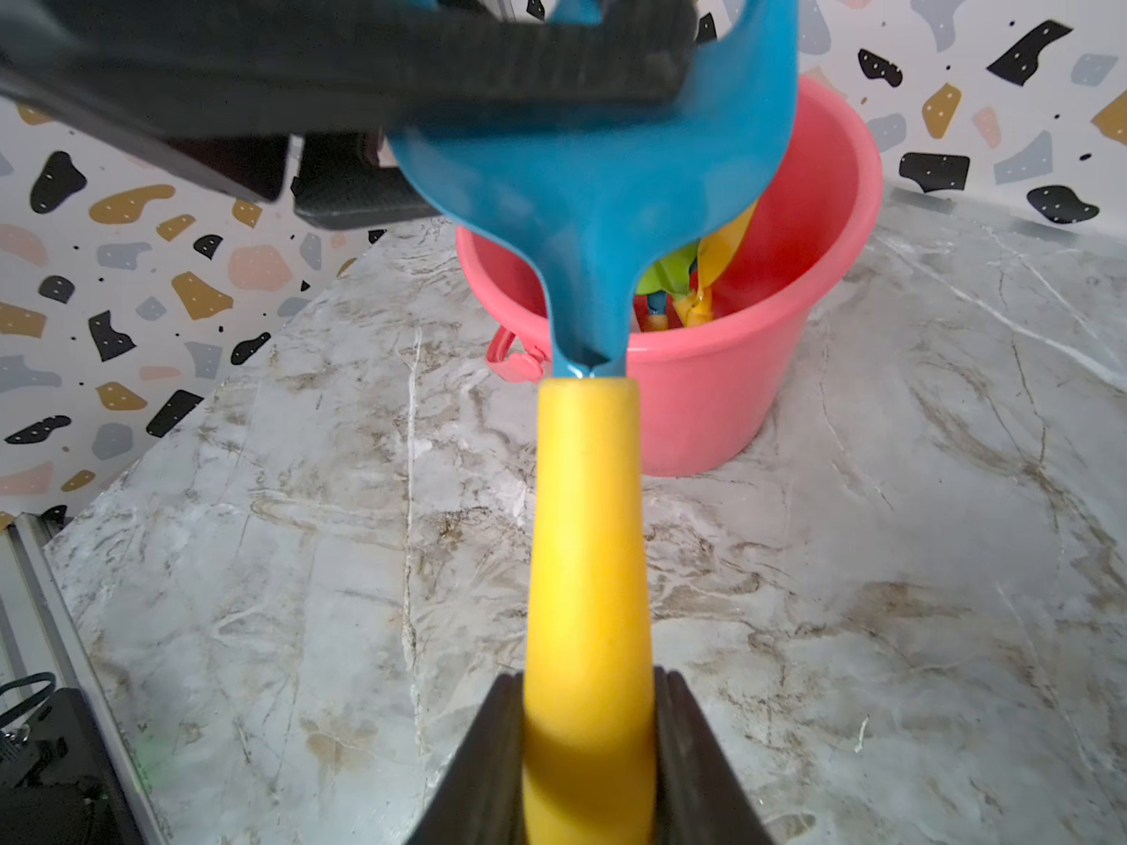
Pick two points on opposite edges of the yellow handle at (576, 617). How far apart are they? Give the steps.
True size: about 1.7 cm
Opposite edges: (528, 617), (649, 617)
Apparent size = 649 - 528 = 121 px
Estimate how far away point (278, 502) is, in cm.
42.1
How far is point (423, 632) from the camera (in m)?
0.341
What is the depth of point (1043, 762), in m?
0.244
